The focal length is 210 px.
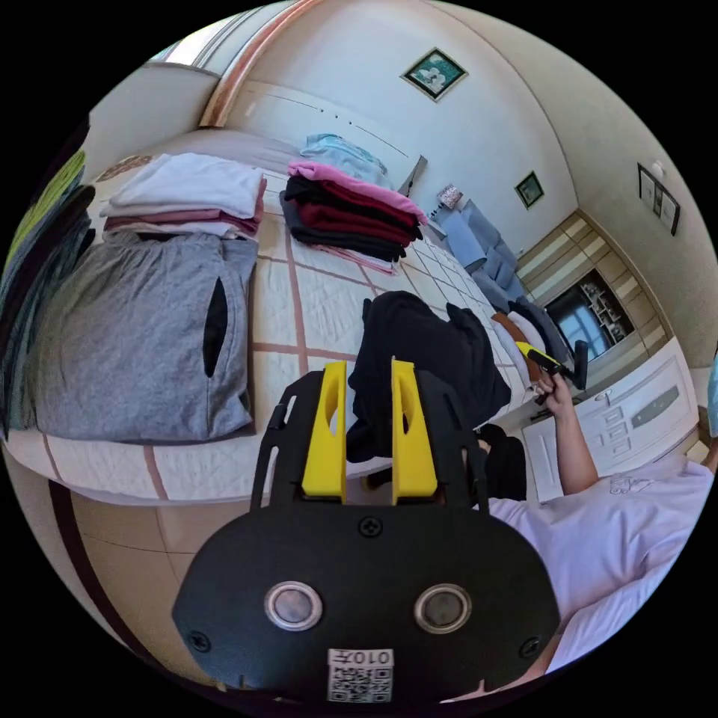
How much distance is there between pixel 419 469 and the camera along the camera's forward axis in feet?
0.219

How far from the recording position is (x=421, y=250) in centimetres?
93.0

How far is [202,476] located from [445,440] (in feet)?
0.866

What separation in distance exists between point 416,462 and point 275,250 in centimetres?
46.9

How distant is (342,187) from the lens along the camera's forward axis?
0.338 meters

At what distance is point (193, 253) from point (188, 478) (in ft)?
1.029

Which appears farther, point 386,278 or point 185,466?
point 386,278

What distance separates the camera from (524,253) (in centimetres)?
298.7

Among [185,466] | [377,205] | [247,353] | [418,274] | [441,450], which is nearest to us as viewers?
[441,450]

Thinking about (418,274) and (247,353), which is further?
(418,274)

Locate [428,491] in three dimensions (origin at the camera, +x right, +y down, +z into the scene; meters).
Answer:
(0.022, 0.041, 0.060)

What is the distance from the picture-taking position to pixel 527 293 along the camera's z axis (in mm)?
3134

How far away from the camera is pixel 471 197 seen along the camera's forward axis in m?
2.034

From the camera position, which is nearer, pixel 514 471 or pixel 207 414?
pixel 207 414

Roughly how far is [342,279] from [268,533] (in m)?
0.471

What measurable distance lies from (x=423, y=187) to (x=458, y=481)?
115.81 inches

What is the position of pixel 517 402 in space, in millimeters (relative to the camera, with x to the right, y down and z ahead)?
(661, 152, 736)

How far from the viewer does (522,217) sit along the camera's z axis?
2.289 metres

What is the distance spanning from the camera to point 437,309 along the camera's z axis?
63.5cm

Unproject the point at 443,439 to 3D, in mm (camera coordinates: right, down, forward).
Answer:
(32, 28, 76)

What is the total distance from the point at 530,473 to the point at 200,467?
2.811 meters

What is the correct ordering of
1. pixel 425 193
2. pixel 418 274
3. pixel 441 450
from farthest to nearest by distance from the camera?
pixel 425 193
pixel 418 274
pixel 441 450

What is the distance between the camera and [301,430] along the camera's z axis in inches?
3.12
